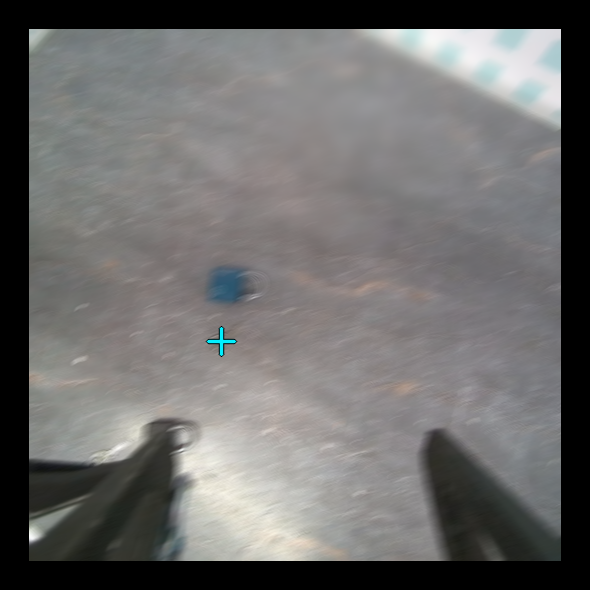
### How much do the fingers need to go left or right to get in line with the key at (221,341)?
left: 8.8 centimeters

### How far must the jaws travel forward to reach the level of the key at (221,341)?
22.2 centimeters

